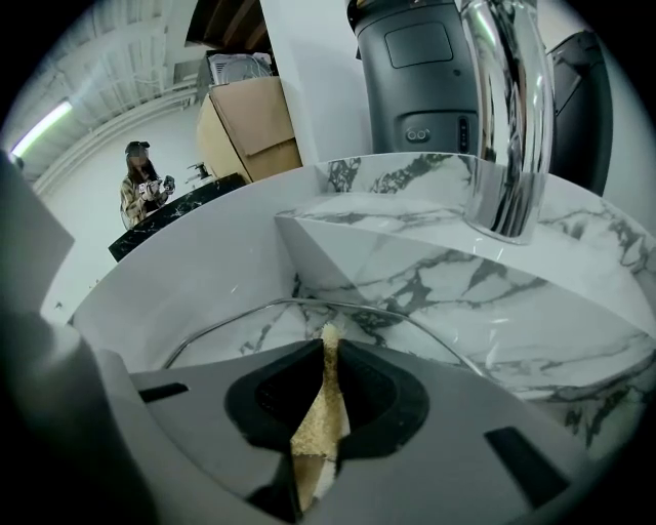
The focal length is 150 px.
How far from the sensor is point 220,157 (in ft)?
1.51

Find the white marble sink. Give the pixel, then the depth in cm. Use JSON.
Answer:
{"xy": [431, 276], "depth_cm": 8.1}

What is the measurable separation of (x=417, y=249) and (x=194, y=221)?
0.17 m

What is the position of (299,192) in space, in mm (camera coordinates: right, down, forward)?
(-37, -89, 180)

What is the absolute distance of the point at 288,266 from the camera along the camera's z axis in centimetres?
20.5

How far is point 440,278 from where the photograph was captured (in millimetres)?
78

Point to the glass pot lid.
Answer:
(309, 307)

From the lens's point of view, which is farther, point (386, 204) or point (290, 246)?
point (290, 246)

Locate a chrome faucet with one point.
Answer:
(501,113)

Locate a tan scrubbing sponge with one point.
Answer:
(319, 405)

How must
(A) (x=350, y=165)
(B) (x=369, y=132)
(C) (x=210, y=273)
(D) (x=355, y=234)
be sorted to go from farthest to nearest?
(B) (x=369, y=132)
(A) (x=350, y=165)
(C) (x=210, y=273)
(D) (x=355, y=234)

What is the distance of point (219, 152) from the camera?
1.433 ft

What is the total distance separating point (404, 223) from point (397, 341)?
4.90 inches

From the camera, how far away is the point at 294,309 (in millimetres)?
218

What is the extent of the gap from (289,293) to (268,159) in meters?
0.49

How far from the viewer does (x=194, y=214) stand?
106 mm

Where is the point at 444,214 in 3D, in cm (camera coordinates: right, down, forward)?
(8.1, -3.5, 9.2)

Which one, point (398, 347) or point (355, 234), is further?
point (398, 347)

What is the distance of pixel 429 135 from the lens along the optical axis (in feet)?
0.91

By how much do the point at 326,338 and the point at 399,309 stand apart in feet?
0.20

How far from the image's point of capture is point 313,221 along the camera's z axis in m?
0.13
